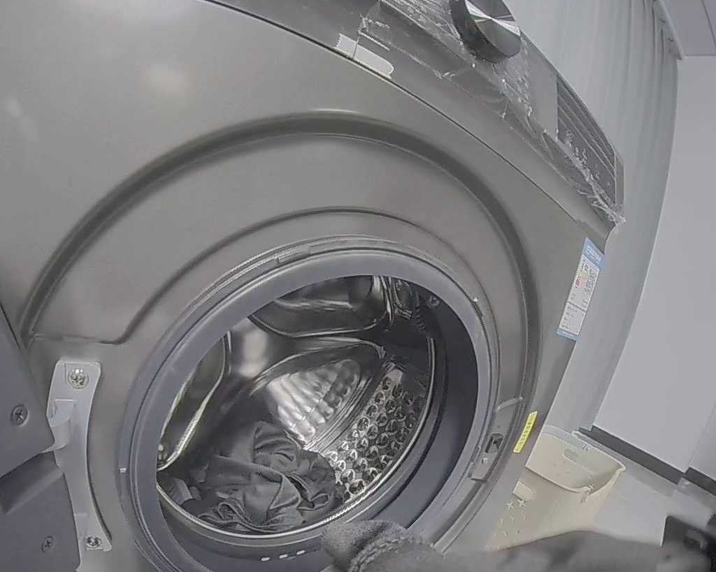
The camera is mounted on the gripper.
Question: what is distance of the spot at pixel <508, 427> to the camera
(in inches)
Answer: about 14.7 inches

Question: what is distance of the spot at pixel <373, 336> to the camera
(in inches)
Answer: about 24.7 inches

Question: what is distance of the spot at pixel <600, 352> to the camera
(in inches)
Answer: about 72.4 inches

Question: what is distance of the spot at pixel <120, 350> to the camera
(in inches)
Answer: about 6.5 inches

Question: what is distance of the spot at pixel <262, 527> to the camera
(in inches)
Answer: about 12.6 inches

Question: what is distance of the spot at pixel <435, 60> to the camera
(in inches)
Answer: about 8.6 inches

